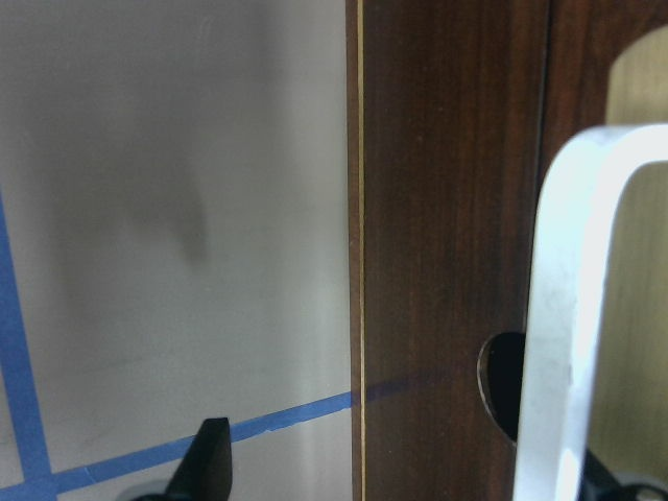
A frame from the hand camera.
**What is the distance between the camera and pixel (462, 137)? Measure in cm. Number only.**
17

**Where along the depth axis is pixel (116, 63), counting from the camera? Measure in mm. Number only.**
186

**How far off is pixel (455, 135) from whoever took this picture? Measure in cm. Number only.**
17

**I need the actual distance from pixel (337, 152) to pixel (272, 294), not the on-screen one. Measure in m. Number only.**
0.08

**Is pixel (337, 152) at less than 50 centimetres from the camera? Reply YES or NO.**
YES

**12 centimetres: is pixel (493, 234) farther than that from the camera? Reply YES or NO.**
YES

